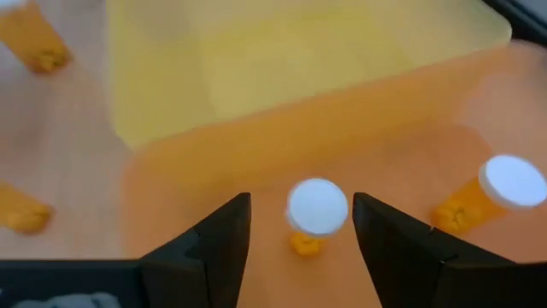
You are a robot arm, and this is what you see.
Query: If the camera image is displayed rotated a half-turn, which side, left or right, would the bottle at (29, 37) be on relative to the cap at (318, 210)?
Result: right
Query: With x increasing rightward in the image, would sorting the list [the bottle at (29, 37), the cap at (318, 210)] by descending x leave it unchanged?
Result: no
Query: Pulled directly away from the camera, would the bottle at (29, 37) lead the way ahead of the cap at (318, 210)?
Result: yes
